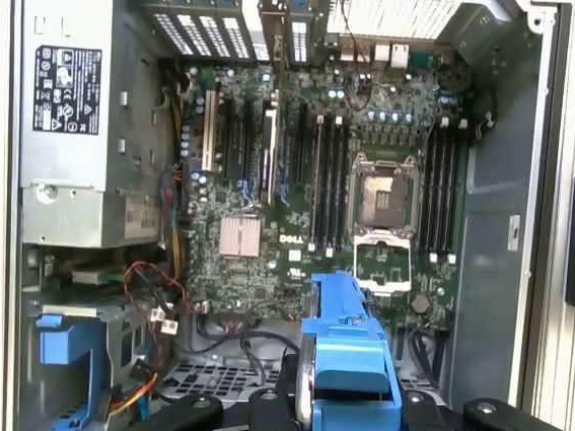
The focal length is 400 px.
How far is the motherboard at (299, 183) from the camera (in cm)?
45.3
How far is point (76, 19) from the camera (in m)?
0.30
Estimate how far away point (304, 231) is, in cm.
45.8
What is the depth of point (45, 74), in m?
0.30
